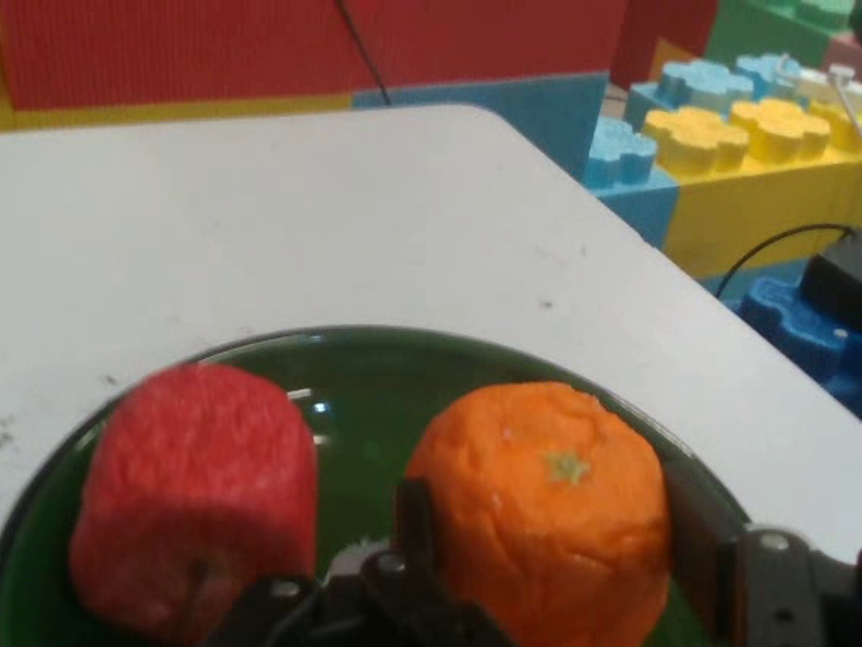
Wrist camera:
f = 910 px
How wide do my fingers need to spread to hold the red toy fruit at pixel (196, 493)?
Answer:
~6.4 centimetres.
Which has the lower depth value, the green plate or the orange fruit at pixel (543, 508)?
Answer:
The orange fruit.
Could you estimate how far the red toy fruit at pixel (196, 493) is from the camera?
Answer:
~23.4 centimetres.
